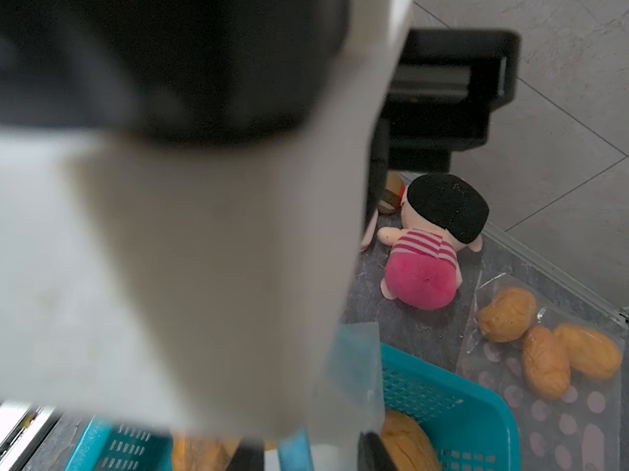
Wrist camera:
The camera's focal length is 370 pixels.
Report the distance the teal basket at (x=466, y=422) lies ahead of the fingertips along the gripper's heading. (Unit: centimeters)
19.8 centimeters
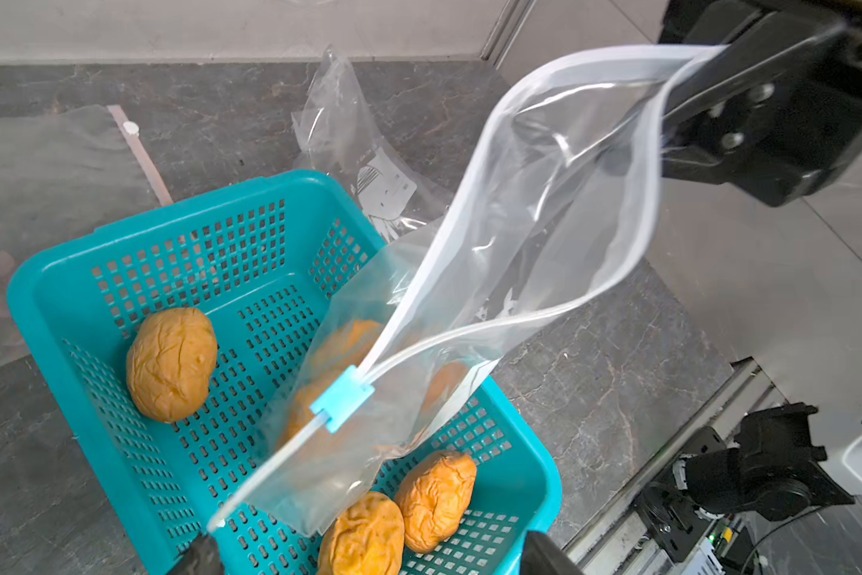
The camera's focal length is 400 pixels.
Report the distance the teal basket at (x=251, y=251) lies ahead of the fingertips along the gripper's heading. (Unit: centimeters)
31.5 centimeters
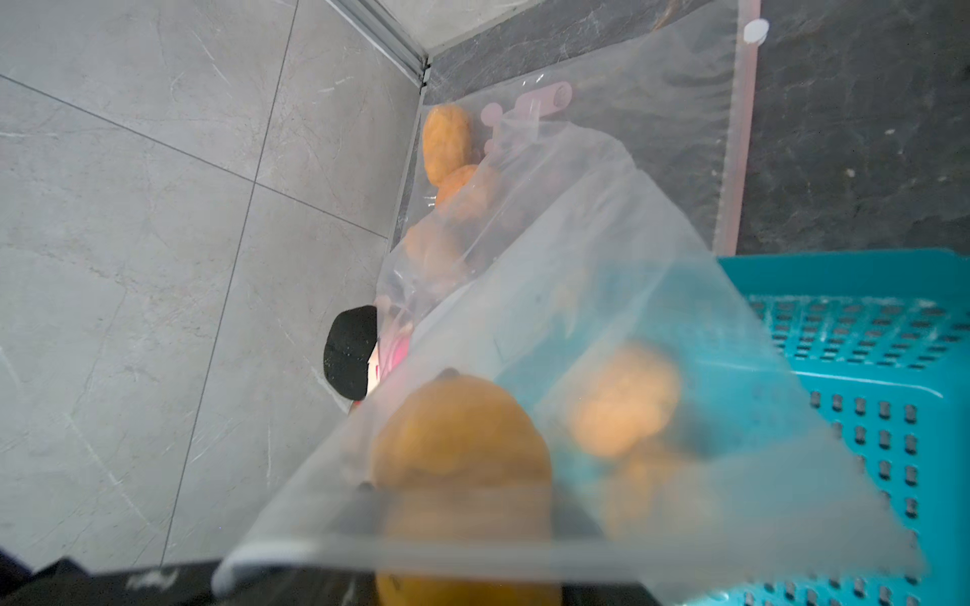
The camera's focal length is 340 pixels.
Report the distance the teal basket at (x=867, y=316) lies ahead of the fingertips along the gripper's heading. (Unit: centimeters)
7.0 centimeters
